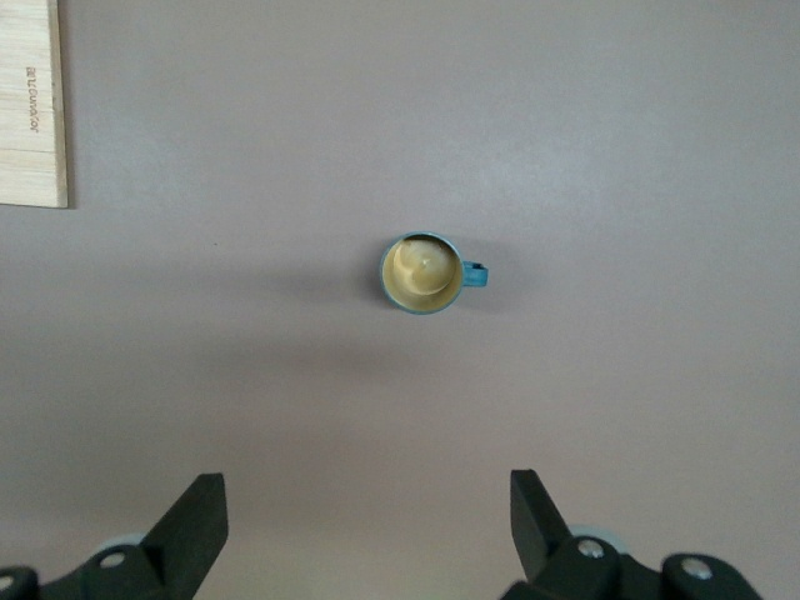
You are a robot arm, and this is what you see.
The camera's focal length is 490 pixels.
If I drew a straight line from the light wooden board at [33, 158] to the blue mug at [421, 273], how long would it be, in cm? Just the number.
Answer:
47.7
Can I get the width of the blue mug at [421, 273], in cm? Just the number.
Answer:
9.3
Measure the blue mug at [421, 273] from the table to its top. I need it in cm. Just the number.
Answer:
5.0
